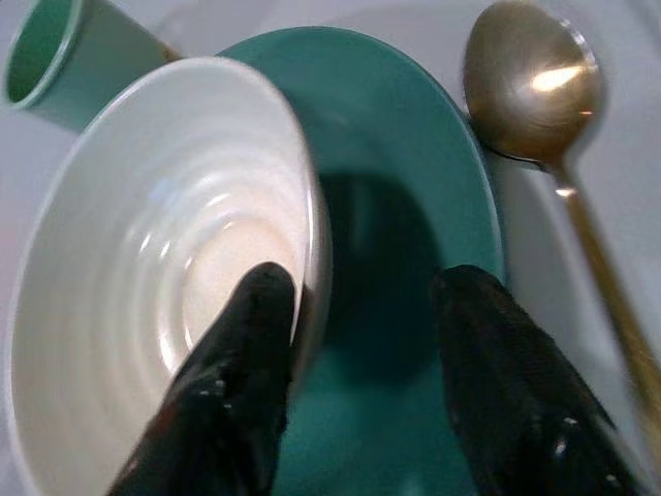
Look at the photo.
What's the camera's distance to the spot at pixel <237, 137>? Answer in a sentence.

The camera depth at the spot at pixel <237, 137> is 0.151 m.

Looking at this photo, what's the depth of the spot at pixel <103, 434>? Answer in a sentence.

Looking through the camera, the spot at pixel <103, 434> is about 0.155 m away.

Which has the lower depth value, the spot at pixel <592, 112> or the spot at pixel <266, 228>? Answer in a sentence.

Between the spot at pixel <592, 112> and the spot at pixel <266, 228>, the one that comes first in depth is the spot at pixel <592, 112>.

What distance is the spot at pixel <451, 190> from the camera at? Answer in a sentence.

From where the picture was taken, the spot at pixel <451, 190> is about 0.131 m away.

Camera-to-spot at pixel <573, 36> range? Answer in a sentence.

The spot at pixel <573, 36> is at a depth of 0.131 m.

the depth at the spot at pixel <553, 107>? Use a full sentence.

The camera's distance to the spot at pixel <553, 107> comes out to 0.131 m.

